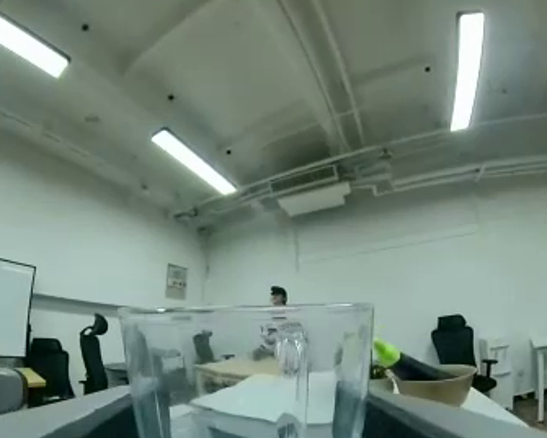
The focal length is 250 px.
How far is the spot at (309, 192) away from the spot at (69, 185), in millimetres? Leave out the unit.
3090

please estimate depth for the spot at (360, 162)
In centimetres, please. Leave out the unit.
325.8

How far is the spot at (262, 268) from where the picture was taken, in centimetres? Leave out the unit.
401.9

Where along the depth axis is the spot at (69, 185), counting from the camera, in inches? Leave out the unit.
101.2

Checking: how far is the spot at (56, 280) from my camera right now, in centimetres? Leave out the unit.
215.3

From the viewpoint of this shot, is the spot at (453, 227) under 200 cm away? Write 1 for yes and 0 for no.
0

